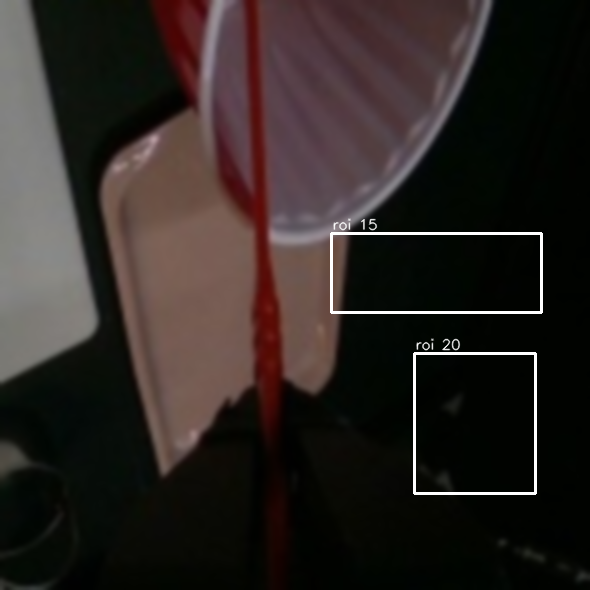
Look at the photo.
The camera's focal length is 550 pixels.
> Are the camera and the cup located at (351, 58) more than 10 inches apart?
no
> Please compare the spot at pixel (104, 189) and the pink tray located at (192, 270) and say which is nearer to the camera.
the spot at pixel (104, 189)
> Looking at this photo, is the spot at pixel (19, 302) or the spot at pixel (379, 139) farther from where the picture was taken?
the spot at pixel (19, 302)
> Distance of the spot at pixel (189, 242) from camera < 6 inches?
no
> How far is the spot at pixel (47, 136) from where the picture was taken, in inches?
9.3 inches
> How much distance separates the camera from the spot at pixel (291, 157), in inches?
8.4 inches
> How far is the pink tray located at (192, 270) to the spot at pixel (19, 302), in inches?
3.9 inches
